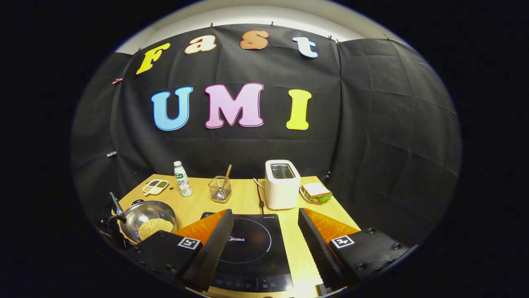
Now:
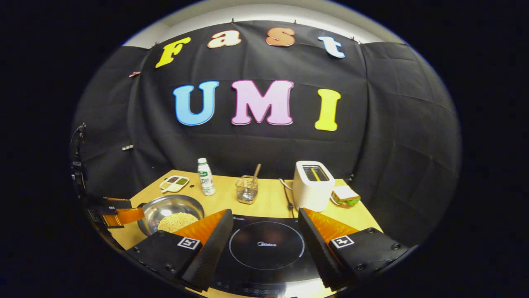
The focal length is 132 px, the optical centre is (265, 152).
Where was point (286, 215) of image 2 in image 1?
[257, 212]
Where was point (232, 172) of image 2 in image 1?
[206, 174]
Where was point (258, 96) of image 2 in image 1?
[230, 99]
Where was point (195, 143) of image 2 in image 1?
[172, 147]
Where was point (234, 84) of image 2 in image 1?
[207, 89]
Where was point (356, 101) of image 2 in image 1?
[329, 99]
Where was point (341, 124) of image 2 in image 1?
[313, 123]
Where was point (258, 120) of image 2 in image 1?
[231, 122]
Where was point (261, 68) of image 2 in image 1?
[233, 72]
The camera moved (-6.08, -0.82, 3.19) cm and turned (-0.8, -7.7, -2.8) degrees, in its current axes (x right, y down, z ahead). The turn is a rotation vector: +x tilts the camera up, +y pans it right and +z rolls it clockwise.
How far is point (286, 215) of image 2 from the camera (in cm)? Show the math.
In image 1: (257, 212)
Lens distortion: too large to triangulate
Estimated depth ≈ 46.3 cm
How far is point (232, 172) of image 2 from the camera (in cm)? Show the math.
In image 1: (206, 174)
Lens distortion: too large to triangulate
Estimated depth ≈ 90.9 cm
